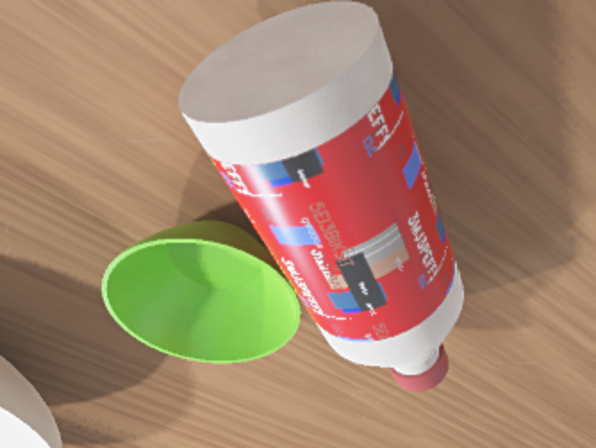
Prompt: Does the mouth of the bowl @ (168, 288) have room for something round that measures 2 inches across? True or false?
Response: True.

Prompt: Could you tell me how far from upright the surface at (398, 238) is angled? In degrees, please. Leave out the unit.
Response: 51

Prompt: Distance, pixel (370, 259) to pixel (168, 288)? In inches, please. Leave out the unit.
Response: 5

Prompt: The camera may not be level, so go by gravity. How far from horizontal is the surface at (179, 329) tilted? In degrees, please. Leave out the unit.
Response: 60

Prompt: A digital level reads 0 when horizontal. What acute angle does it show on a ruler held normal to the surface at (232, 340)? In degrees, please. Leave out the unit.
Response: 28

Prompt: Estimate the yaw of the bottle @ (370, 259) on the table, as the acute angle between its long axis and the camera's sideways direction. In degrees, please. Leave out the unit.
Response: 67

